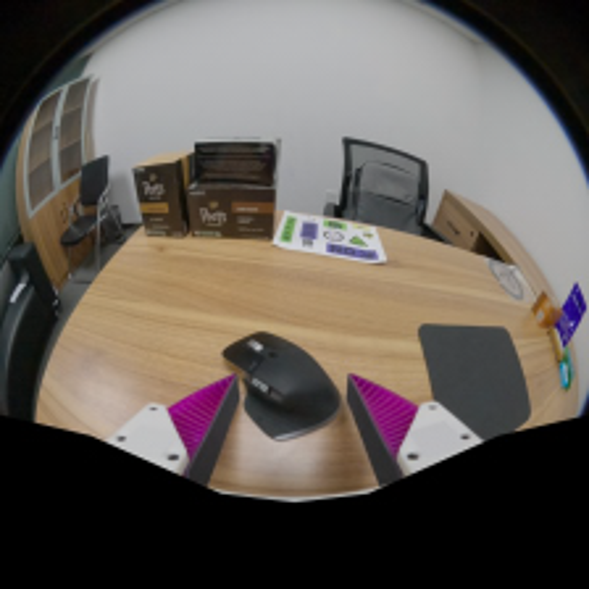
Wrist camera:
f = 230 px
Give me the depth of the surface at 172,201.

12.6 inches

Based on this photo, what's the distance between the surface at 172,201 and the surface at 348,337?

13.5 inches

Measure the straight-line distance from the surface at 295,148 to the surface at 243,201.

49.1 inches

